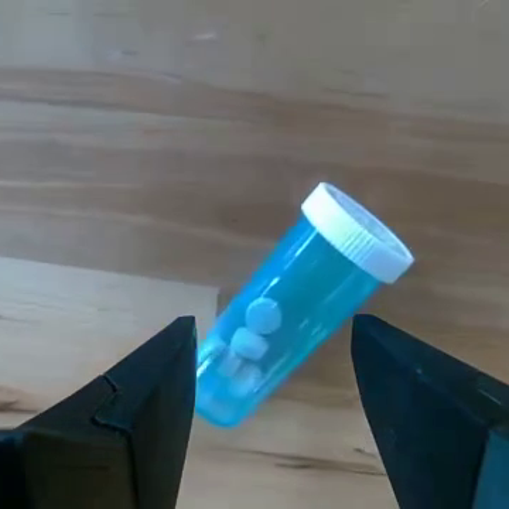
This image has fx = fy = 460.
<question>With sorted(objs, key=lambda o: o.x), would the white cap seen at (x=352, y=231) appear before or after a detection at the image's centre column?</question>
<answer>After</answer>
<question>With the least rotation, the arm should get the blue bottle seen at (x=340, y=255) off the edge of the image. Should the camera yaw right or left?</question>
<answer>Left</answer>
